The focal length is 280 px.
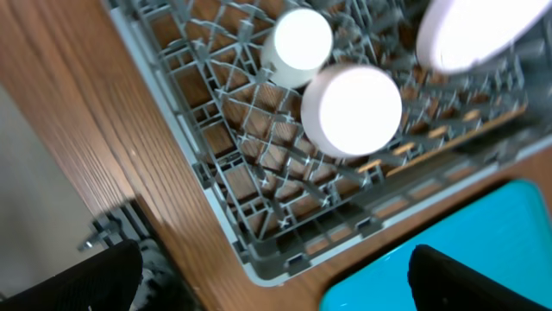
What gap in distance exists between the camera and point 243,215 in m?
0.386

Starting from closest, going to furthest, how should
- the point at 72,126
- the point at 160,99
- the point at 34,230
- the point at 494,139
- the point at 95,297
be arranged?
the point at 95,297 < the point at 160,99 < the point at 72,126 < the point at 494,139 < the point at 34,230

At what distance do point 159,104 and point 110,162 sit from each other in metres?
0.156

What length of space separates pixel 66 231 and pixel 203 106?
0.950m

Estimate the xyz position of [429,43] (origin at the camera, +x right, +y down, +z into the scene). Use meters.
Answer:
(0.166, -0.122, 0.301)

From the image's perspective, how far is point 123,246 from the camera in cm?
8.7

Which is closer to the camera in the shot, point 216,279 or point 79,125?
point 79,125

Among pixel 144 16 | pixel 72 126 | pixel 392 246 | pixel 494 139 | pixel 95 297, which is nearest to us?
pixel 95 297

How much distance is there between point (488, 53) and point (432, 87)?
7.2 cm

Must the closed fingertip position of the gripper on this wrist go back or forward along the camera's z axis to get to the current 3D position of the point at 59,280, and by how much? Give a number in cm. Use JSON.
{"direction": "back", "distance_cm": 3.0}

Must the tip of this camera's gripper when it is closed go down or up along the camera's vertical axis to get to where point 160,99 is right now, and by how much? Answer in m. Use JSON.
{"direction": "up", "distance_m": 0.088}

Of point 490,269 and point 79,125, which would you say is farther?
point 490,269

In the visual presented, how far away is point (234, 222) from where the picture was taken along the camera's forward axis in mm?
326

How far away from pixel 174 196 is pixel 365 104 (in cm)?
27.5

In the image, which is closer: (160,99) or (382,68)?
(160,99)

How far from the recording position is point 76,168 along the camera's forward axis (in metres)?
0.361

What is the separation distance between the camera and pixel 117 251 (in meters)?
0.083

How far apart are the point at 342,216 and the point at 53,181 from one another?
1026mm

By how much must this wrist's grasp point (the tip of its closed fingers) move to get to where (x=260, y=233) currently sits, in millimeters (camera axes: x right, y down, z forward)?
(-21, 75, 300)

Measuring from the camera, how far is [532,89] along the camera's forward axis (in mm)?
412

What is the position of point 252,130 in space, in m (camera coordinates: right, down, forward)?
(-0.033, -0.035, 0.381)

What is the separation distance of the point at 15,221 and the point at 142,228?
0.938 metres

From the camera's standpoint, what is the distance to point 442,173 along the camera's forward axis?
0.365 m

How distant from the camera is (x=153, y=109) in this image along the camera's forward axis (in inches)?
14.34

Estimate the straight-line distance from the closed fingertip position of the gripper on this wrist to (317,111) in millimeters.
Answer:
231

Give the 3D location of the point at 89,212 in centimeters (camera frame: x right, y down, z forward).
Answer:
(-25.2, 7.6, 37.3)

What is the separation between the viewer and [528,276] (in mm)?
497
